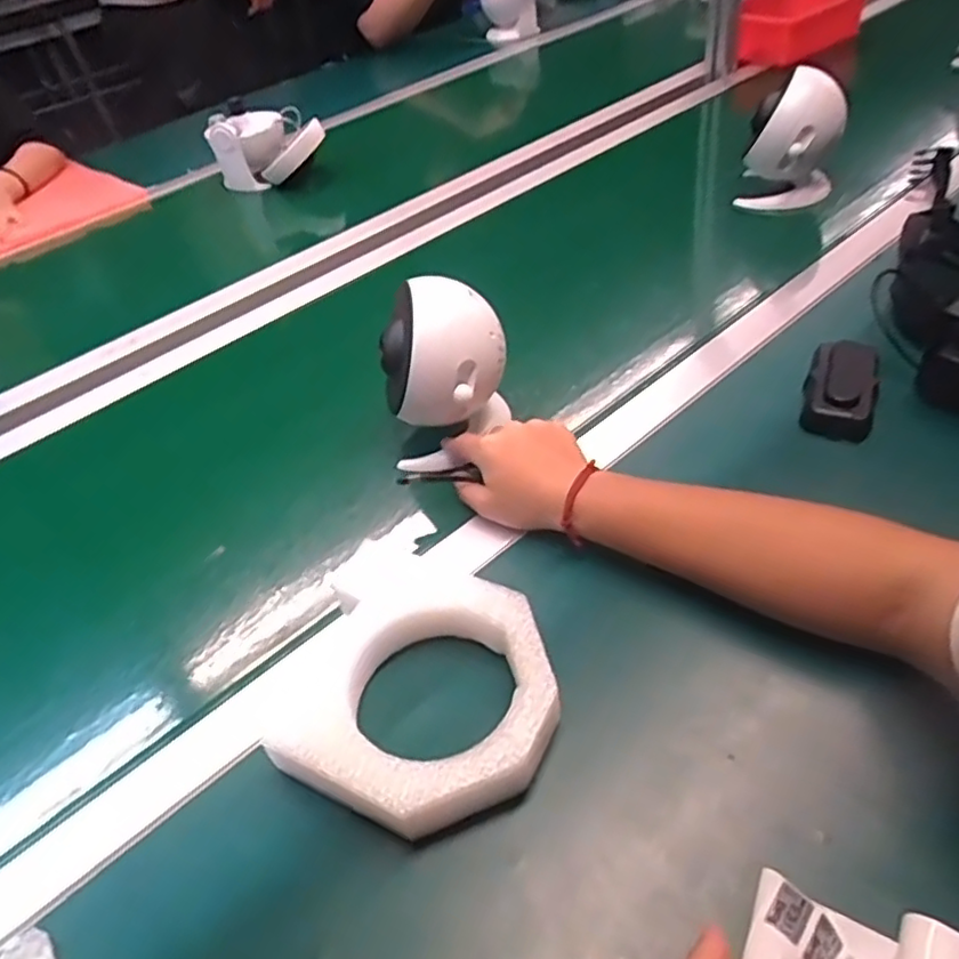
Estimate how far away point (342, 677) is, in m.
0.406
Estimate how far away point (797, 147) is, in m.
0.822
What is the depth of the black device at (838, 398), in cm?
59.6
